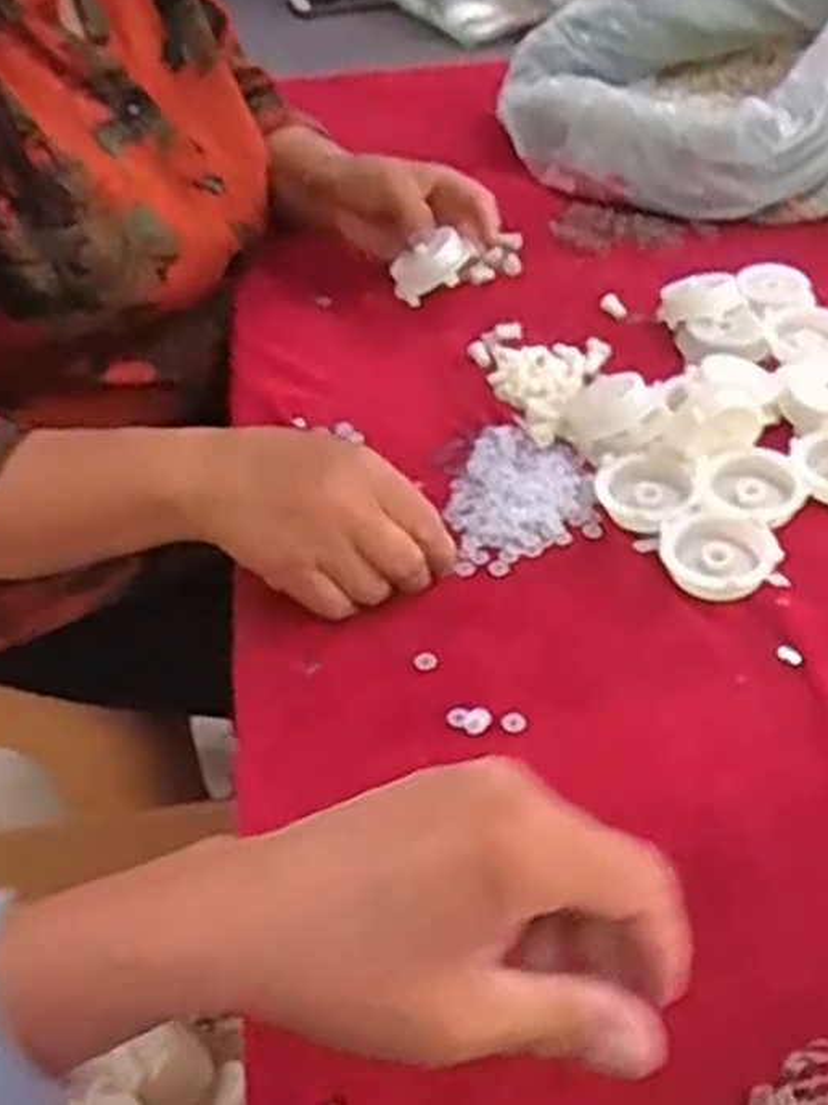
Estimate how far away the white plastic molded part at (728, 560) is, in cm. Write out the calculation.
Edge pixels: (658, 554), (783, 554)
True span ~ 6.5 cm
Span in pixels = 783 - 658 = 125 px
Focal length ~ 1180 px
Distance = focal length * true span / span in pixels = 1180 * 6.5 / 125 = 61.4 cm
